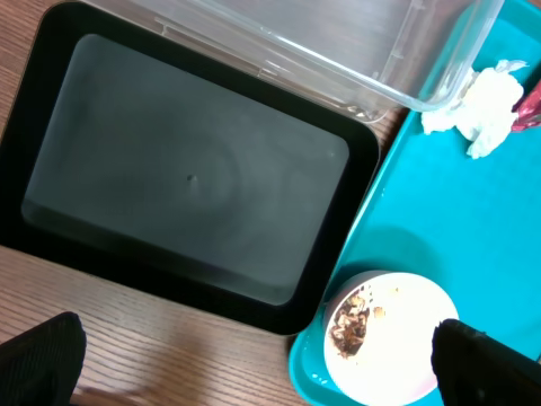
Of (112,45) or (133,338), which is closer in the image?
(112,45)

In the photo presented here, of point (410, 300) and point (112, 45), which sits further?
point (410, 300)

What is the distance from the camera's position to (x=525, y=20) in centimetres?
33.4

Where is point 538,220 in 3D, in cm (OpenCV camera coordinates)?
(26.6, 1.8, 36.8)

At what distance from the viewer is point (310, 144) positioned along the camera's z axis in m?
0.325

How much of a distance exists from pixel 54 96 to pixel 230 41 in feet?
0.490

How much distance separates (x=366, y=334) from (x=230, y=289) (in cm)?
13.0

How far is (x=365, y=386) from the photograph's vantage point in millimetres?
326

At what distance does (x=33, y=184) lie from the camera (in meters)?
0.297

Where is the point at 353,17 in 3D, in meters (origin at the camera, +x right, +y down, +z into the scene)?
(0.072, -0.162, 0.321)

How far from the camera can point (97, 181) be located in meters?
0.304

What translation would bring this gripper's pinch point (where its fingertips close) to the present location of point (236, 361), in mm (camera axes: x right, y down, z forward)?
(-29, 115, 246)

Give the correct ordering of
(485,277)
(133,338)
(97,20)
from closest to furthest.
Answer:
(97,20)
(133,338)
(485,277)

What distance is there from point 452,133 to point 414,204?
75 mm

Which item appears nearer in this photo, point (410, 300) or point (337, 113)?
point (337, 113)

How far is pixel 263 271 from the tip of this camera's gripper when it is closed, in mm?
241

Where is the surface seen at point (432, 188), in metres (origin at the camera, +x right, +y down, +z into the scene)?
(0.152, -0.013, 0.348)

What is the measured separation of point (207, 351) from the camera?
1.104 ft

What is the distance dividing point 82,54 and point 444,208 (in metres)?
0.347

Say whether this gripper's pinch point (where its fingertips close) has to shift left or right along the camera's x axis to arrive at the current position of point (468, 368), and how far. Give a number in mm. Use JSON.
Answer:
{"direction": "right", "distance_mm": 47}

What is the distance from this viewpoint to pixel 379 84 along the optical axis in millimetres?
226

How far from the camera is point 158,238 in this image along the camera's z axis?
0.317 m

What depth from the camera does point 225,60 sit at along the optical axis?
0.310 m

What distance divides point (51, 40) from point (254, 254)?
9.12 inches

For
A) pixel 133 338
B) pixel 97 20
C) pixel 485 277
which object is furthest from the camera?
pixel 485 277

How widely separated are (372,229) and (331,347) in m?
0.113

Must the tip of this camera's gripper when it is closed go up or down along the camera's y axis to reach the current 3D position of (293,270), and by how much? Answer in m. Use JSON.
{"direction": "down", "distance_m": 0.028}
